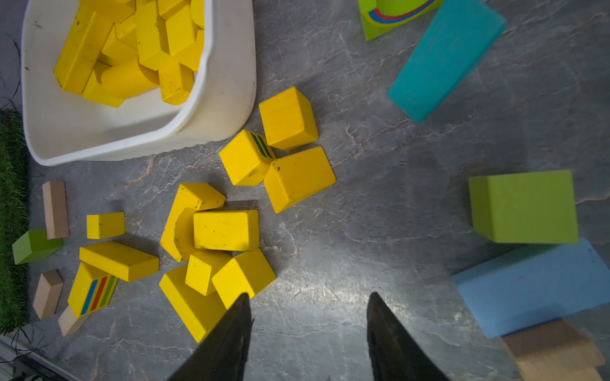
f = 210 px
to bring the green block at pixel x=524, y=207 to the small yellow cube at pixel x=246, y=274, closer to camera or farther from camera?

Farther

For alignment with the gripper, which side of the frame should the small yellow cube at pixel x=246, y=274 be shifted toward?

Right

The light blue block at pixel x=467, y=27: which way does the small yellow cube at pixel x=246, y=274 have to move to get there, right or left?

Right

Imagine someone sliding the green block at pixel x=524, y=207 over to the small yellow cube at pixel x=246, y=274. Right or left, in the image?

Left

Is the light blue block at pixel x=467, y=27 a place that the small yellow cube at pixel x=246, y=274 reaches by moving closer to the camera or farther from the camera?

Closer

